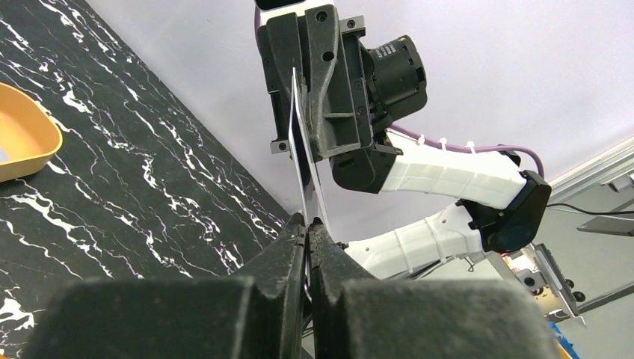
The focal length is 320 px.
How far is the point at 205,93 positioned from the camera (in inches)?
28.05

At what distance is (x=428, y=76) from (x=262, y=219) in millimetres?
444

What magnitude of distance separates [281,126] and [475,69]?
540 mm

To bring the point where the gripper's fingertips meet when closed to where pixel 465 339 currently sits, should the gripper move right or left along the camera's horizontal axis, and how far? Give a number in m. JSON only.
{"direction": "right", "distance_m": 0.017}

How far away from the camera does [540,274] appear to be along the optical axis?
745mm

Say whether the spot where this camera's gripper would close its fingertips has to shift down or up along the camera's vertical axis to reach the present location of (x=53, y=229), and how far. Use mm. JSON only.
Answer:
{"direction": "down", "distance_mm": 32}

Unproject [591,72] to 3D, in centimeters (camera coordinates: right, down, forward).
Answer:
(53.5, -20.9, 60.8)

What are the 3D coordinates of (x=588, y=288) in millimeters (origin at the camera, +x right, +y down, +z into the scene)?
(2045, 778, 2350)

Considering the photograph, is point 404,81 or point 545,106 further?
point 545,106

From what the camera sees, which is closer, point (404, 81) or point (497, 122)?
point (404, 81)

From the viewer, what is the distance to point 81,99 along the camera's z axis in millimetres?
473

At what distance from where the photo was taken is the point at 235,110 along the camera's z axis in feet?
2.36

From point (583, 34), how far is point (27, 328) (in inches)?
35.35

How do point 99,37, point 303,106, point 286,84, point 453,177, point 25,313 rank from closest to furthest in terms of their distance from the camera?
1. point 303,106
2. point 286,84
3. point 25,313
4. point 453,177
5. point 99,37

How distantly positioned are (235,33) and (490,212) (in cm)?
57.2

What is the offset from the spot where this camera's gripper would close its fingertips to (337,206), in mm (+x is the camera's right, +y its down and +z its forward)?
(67, 42, 647)

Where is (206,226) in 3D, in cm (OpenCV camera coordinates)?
(-17.1, 7.2, 52.7)

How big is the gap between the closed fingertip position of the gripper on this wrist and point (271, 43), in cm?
13.6

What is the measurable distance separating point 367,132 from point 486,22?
0.53 meters

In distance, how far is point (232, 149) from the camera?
2.420ft

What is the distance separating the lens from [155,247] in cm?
42.7

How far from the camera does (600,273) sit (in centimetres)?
235.9

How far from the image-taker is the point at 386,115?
32.9cm

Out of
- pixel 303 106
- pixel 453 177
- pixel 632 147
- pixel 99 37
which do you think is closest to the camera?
pixel 303 106

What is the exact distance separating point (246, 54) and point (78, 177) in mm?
406

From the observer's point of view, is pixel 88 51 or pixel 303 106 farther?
pixel 88 51

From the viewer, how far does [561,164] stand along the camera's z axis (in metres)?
0.69
